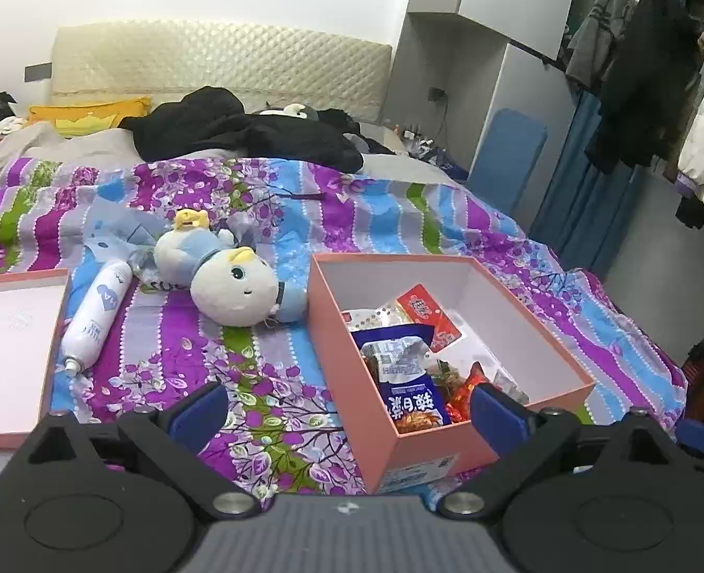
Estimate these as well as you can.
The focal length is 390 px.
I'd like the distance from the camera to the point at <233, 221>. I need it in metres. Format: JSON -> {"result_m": 0.710}
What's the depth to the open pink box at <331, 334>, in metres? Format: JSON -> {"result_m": 0.505}
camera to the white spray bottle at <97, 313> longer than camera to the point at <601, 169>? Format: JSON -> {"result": false}
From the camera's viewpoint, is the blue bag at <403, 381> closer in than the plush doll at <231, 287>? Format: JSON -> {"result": true}
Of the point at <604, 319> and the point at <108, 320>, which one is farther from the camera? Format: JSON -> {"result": "point at <604, 319>"}
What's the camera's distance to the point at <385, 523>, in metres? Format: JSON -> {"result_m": 0.054}
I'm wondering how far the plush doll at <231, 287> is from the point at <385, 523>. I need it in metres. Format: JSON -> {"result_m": 0.511}
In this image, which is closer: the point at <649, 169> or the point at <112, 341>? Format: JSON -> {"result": "point at <112, 341>"}
